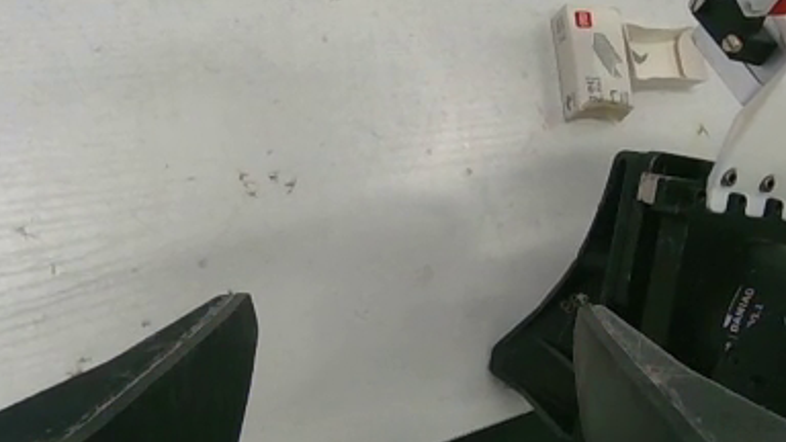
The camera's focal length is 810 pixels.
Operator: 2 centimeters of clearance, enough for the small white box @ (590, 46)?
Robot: No
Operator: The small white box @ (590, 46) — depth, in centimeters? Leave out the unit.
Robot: 37.7
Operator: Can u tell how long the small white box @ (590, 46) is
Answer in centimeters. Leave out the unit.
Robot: 5.3
